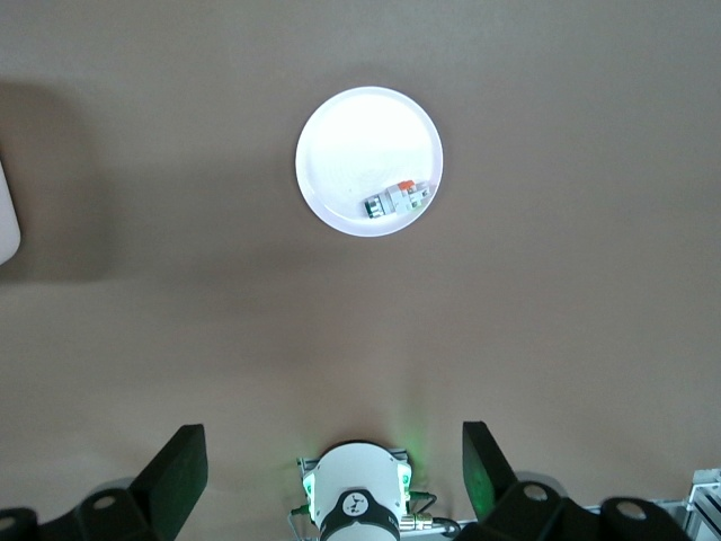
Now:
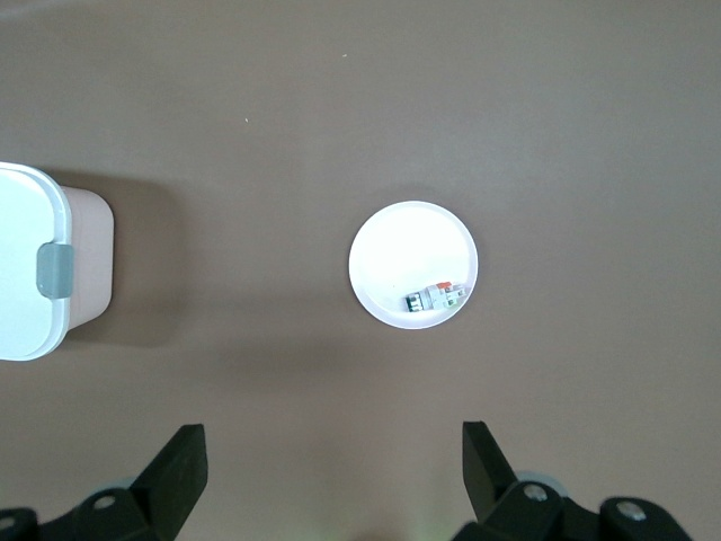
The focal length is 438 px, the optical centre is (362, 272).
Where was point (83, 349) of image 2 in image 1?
[7, 293]
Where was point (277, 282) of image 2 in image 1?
[216, 197]
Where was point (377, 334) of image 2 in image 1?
[337, 244]
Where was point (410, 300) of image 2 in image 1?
[370, 205]
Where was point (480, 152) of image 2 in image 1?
[441, 17]
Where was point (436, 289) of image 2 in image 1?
[398, 190]
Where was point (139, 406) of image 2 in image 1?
[87, 344]
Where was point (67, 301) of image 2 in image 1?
out of view
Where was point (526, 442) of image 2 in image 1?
[495, 336]
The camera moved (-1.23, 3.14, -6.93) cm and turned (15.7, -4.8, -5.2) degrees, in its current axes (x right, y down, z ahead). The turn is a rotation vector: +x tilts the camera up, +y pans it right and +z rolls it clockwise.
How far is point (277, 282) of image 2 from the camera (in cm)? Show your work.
Match in image 1: (216, 197)
Lens distortion: small
With the camera's turn undone = (216, 197) rotated by (-15.7, 4.8, 5.2) degrees = (259, 307)
Shift in y = 307 - 282 = 25 px
Pixels from centre = 307 - 272 = 35 px
Depth = (focal length * move down - pixels from centre * move ahead) / shift = (438 * 3.14 - 35 * (-6.93)) / 25 = (1375.32 - (-242.55)) / 25 = 1617.87 / 25 = 64.7 cm
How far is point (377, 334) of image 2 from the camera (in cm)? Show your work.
Match in image 1: (337, 244)
Lens distortion: small
With the camera's turn undone = (337, 244) rotated by (-15.7, 4.8, 5.2) degrees = (371, 365)
Shift in y = 365 - 334 = 31 px
Pixels from centre = 365 - 272 = 93 px
Depth = (focal length * move down - pixels from centre * move ahead) / shift = (438 * 3.14 - 93 * (-6.93)) / 31 = (1375.32 - (-644.49)) / 31 = 2019.81 / 31 = 65.2 cm
